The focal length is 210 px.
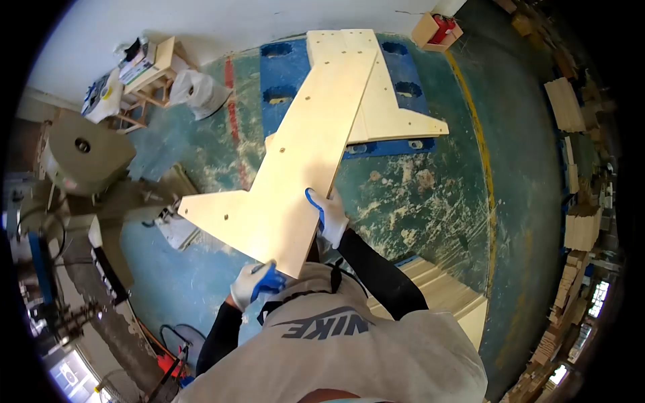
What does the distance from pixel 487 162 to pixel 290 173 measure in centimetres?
192.2

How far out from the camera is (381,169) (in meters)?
1.384

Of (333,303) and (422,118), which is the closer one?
(333,303)

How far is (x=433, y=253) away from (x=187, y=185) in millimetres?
1923

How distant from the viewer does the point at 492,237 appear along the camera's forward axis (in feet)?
4.737

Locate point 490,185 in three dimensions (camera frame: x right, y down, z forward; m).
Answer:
(1.622, -0.186, 1.440)

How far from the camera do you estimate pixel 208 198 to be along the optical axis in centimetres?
59.2

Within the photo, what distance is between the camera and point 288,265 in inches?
18.00

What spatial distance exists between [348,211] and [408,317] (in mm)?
1105

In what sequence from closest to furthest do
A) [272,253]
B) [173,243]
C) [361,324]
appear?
[361,324] < [272,253] < [173,243]

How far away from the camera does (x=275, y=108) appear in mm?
1178

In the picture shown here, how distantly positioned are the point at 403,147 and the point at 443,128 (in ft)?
0.987

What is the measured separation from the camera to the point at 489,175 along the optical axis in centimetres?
142.4

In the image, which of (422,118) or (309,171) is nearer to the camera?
(309,171)

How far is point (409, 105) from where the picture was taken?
1.228 m

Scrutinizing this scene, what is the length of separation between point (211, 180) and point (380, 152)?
115.8 cm

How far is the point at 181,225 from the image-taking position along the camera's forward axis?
1174 mm

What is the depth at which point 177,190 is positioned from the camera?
3.749 feet

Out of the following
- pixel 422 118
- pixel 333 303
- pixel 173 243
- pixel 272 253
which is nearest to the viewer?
pixel 333 303

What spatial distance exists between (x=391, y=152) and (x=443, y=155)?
0.561m

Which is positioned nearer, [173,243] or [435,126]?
[435,126]

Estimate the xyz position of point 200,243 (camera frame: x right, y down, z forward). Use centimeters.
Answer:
(-87.0, 28.6, 130.9)

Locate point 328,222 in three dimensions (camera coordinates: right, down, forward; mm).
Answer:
(20, 38, 446)
